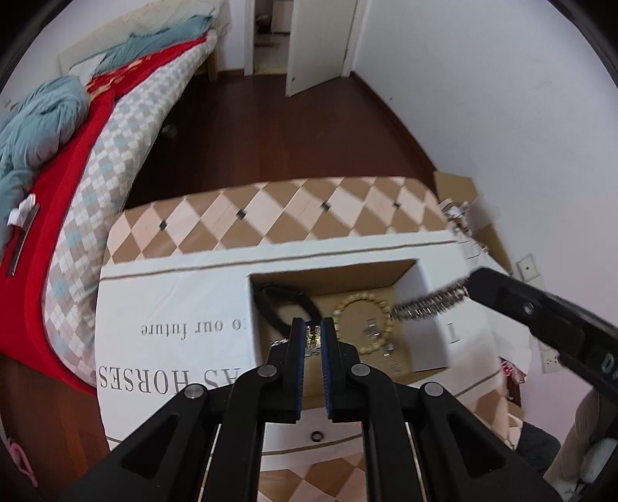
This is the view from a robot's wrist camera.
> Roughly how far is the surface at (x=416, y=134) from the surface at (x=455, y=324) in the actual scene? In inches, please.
49.1 in.
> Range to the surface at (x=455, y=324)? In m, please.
0.281 m.
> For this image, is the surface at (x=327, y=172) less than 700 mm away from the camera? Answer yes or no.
No.
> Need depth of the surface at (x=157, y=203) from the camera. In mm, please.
311 mm.
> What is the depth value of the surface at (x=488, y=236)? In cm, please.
73.9 cm.
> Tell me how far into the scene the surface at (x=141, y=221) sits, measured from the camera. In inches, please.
11.6 in.
